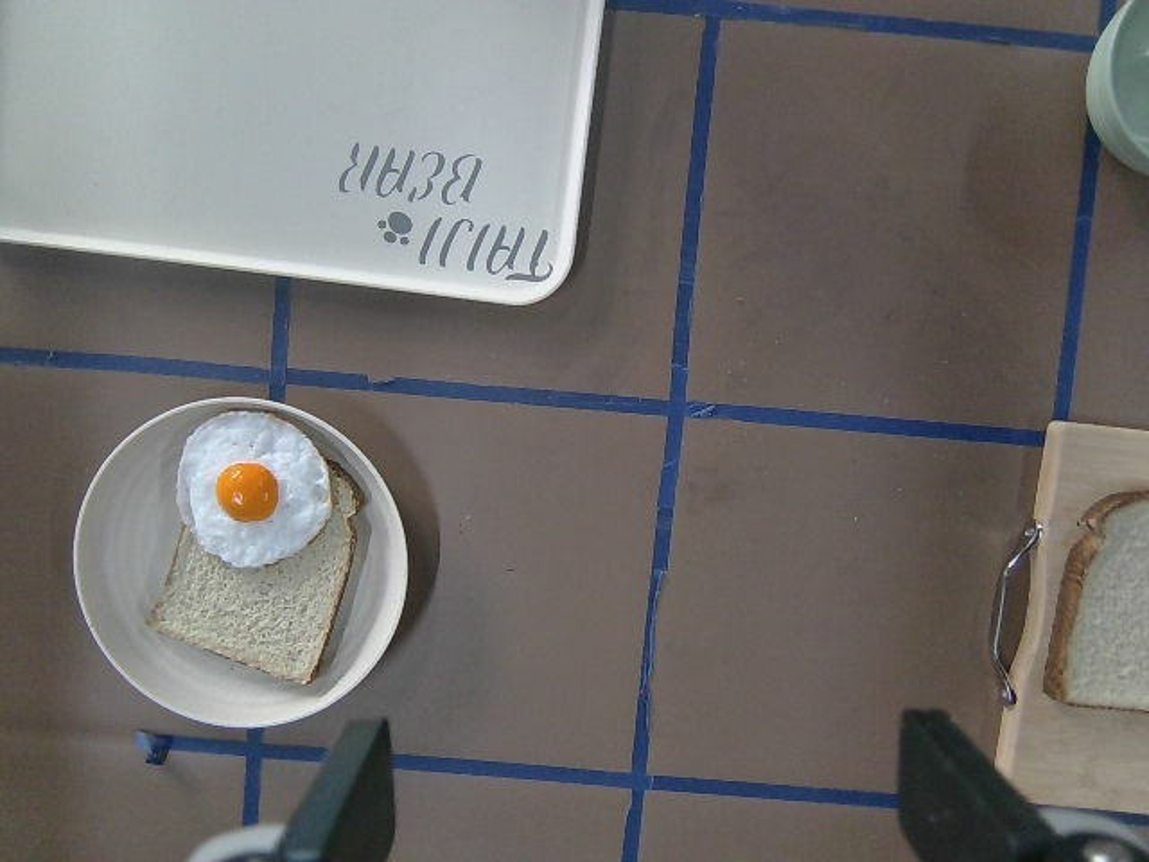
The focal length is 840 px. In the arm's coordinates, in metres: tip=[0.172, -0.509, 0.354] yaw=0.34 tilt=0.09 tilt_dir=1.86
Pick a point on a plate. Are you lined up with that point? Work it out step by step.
Plate: pixel (130, 516)
Spot straight below the gripper: (597, 514)
Error right in the picture ≈ -0.285 m
Error up in the picture ≈ 0.005 m
Picture right, in the arm's axes = (cos(yaw), sin(yaw)) = (cos(0.34), sin(0.34)) = (0.943, 0.333)
Picture up, in the arm's axes = (-sin(yaw), cos(yaw)) = (-0.333, 0.943)
Move = error right * picture right + error up * picture up = -0.285 * (0.943, 0.333) + 0.005 * (-0.333, 0.943) = (-0.270, -0.090) m
Target = tip + move = (0.172, -0.509) + (-0.270, -0.090) = (-0.098, -0.599) m
Distance to move = sqrt((-0.270)^2 + (-0.090)^2) = 0.285 m
Lined up (within 0.02 m)? 0.285 >= 0.02, so no
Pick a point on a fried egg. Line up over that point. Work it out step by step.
Fried egg: pixel (254, 480)
Spot straight below the gripper: (597, 514)
Error right in the picture ≈ -0.198 m
Error up in the picture ≈ 0.028 m
Picture right, in the arm's axes = (cos(yaw), sin(yaw)) = (cos(0.34), sin(0.34)) = (0.943, 0.333)
Picture up, in the arm's axes = (-sin(yaw), cos(yaw)) = (-0.333, 0.943)
Move = error right * picture right + error up * picture up = -0.198 * (0.943, 0.333) + 0.028 * (-0.333, 0.943) = (-0.196, -0.040) m
Target = tip + move = (0.172, -0.509) + (-0.196, -0.040) = (-0.024, -0.549) m
Distance to move = sqrt((-0.196)^2 + (-0.040)^2) = 0.200 m
Already lined up (within 0.02 m)? 0.200 >= 0.02, so no
